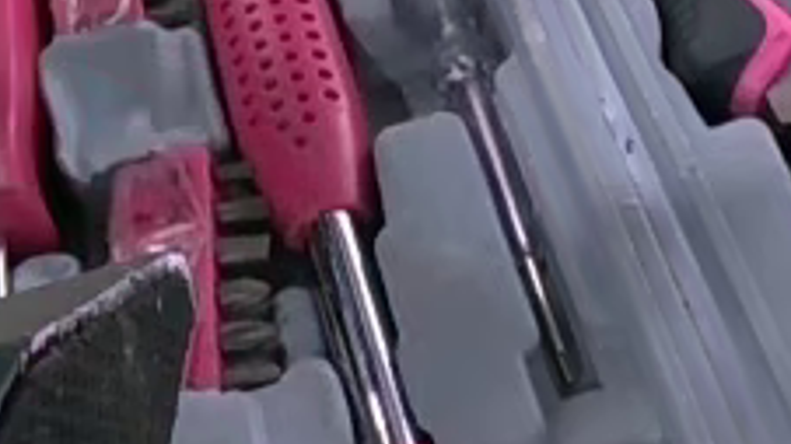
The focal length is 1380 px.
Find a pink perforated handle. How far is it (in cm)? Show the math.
Pixel: (274, 33)
Edge pixels: (213, 48), (334, 15)
Size in pixels = sqrt((334 - 213)^2 + (48 - 15)^2) = 125 px
True size: about 2.2 cm
Depth = focal length * true size / size in pixels = 1380 * 2.2 / 125 = 24.3 cm
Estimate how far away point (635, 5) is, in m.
0.242
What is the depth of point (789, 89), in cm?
22.8
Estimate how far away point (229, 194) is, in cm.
23.2
